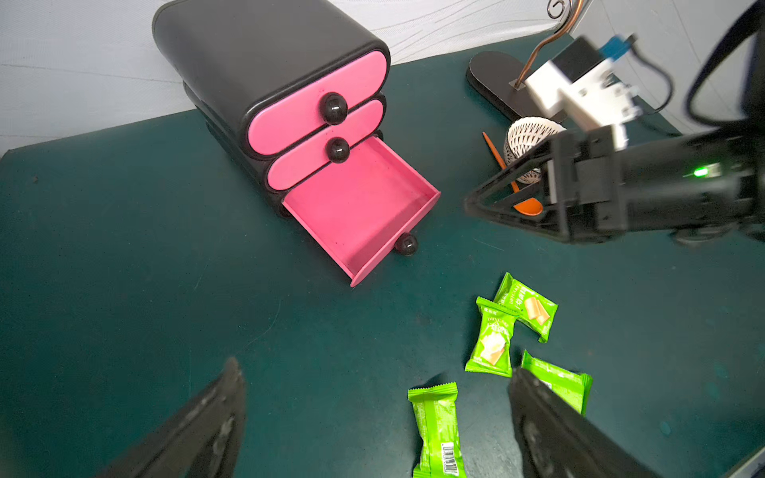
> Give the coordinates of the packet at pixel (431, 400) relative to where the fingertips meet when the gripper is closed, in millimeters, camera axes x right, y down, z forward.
55, 116, 188
